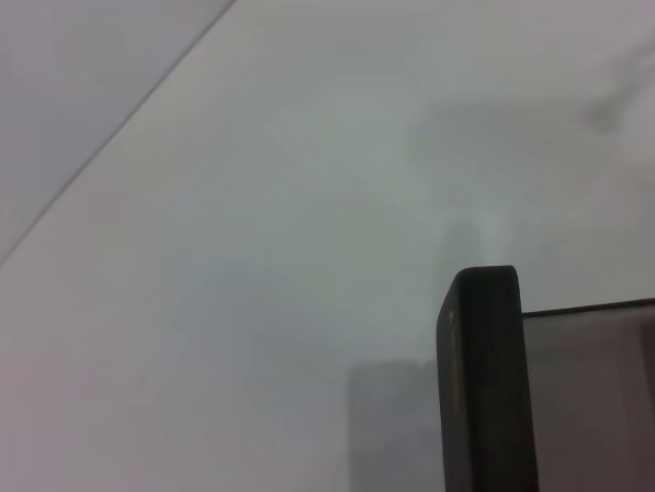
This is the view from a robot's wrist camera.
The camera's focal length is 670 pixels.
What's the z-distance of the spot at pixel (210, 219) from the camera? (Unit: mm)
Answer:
350 mm.
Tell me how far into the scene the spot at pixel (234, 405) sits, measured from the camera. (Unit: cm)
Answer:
30.6 cm.
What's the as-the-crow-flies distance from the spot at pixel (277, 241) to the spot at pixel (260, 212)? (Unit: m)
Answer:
0.019 m.
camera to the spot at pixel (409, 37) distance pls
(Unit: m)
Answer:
0.377 m.
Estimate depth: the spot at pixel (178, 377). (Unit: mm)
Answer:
317 mm.
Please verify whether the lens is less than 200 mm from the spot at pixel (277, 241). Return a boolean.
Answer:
False
